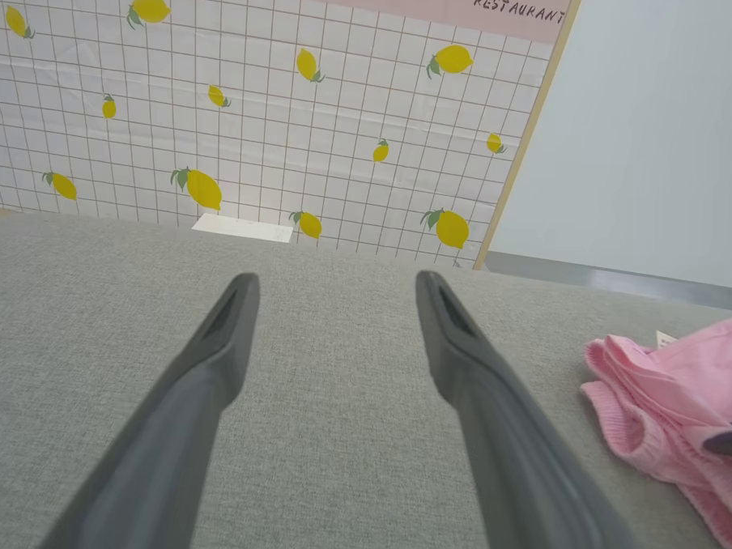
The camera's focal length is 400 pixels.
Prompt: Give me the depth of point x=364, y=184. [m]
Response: 0.87 metres

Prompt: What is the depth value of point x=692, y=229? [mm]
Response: 1147 millimetres

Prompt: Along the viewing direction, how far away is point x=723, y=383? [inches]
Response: 11 inches

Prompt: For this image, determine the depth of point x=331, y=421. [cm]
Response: 23 centimetres

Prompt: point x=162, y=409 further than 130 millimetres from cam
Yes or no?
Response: no

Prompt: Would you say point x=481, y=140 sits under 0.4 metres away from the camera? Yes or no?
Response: no

